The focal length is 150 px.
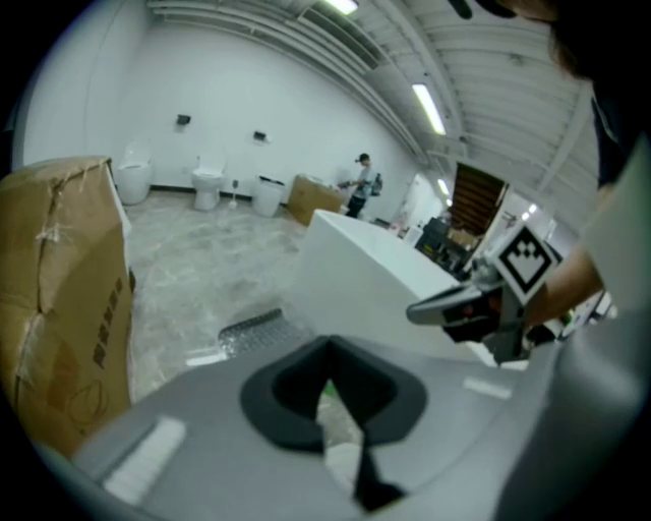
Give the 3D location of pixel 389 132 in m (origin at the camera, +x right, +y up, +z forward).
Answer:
(1.492, 3.075, 2.890)

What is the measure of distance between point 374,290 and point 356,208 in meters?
2.657

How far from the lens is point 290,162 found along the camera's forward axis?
2340mm

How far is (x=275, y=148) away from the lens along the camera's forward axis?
6.799 ft

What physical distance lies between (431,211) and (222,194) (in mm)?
7567

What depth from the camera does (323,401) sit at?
0.514m

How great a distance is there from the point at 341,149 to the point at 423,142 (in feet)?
7.858

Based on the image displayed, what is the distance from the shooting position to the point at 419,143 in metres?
2.983

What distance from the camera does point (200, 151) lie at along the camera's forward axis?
152.2cm

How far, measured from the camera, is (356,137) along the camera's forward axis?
8.605ft

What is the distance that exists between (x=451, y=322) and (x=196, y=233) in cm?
162.5

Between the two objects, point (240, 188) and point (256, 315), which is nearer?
point (256, 315)

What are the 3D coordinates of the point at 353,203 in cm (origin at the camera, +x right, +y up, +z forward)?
(51.3, 111.4, 280.4)

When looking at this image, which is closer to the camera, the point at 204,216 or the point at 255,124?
the point at 204,216

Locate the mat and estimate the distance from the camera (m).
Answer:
[252, 328], 0.673 m

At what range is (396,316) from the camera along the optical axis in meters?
0.416

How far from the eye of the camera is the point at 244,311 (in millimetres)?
739

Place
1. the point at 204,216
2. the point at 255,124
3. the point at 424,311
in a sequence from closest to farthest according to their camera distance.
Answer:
the point at 424,311 < the point at 204,216 < the point at 255,124
